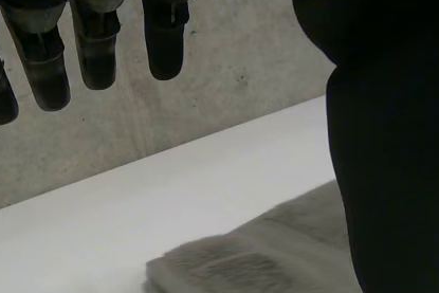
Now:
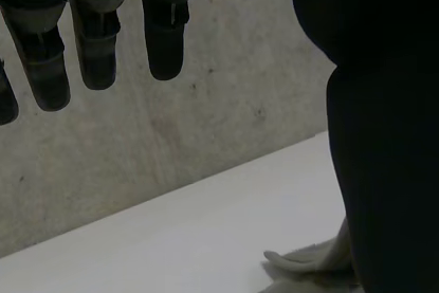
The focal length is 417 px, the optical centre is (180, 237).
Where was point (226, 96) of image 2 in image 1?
[208, 60]
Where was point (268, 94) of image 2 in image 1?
[251, 59]
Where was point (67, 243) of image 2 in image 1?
[41, 205]
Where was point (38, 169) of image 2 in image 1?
[12, 128]
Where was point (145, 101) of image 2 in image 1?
[124, 60]
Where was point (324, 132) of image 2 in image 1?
[306, 101]
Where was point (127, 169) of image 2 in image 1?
[105, 131]
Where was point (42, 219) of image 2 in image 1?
[17, 180]
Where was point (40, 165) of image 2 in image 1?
[14, 124]
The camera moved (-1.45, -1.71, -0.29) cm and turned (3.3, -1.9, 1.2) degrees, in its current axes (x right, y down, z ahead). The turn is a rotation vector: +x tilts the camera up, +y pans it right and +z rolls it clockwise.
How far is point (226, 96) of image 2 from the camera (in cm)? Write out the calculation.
Match in image 1: (208, 60)
Lens distortion: small
With the camera's turn undone = (208, 60) rotated by (-3.3, 1.9, -1.2) degrees = (218, 87)
Parallax in y = 87 - 96 = -9 px, too small to triangulate
Estimated depth ≈ 71.2 cm
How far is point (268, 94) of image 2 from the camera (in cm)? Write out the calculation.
Match in image 1: (251, 59)
Lens distortion: small
With the camera's turn undone = (251, 59) rotated by (-3.3, 1.9, -1.2) degrees = (260, 84)
Parallax in y = 84 - 94 = -10 px
Pixels from centre = 84 - 237 = -153 px
Depth = (focal length · move down - pixels from centre · move ahead) / parallax = (417 · (-1.71) - (-153) · (-0.29)) / (-10) = (-713.07 - 44.37) / (-10) = -757.44 / (-10) = 75.7 cm
